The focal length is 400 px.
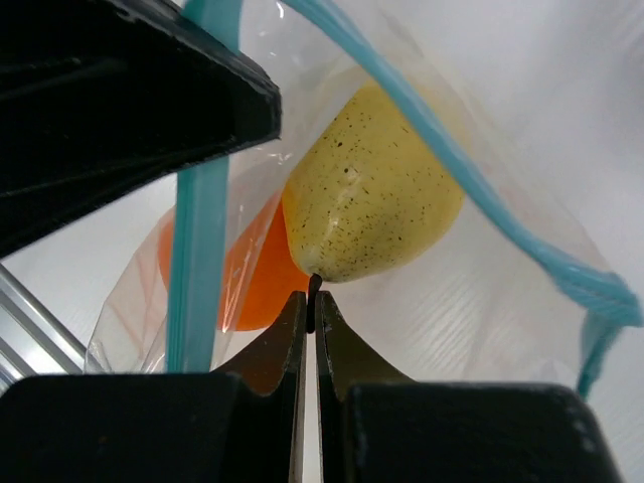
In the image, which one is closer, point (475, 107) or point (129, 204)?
point (475, 107)

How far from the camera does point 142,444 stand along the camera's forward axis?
0.03 meters

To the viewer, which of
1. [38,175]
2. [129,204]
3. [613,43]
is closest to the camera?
[38,175]

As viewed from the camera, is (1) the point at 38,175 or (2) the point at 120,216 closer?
(1) the point at 38,175

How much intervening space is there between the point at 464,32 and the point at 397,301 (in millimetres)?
166

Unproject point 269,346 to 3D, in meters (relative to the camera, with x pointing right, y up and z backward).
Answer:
(-0.012, -0.024, -0.091)

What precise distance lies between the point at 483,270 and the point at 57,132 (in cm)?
22.6

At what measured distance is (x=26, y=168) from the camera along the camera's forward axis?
0.07 meters

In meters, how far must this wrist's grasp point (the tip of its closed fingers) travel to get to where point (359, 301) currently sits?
0.11

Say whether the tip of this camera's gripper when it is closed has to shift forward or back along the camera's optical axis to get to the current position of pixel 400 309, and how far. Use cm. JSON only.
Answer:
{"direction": "forward", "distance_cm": 9.9}

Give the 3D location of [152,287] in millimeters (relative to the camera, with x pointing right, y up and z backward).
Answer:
(-119, -30, -276)

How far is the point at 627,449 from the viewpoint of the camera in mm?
232

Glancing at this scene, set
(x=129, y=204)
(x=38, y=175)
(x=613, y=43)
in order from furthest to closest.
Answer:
(x=129, y=204)
(x=613, y=43)
(x=38, y=175)

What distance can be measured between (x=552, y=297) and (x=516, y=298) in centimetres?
2.0

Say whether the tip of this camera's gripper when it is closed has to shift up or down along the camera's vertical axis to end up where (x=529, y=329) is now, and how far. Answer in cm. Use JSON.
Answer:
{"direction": "down", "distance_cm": 3.1}

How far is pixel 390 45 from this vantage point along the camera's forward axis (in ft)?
0.78

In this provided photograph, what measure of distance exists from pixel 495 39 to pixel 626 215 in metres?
0.13

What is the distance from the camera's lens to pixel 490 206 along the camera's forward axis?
235 millimetres

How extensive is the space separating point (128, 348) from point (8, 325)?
0.10 m

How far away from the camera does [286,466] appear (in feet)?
0.20

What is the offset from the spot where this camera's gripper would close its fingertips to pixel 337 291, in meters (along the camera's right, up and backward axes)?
(0.014, -0.010, -0.105)

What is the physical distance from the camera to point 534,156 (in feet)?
0.75

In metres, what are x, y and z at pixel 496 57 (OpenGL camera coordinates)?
(0.102, 0.109, -0.228)

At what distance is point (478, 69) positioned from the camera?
23.0 centimetres

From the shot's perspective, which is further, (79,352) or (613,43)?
(79,352)

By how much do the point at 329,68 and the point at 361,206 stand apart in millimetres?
146

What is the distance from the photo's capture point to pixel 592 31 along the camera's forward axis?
219mm
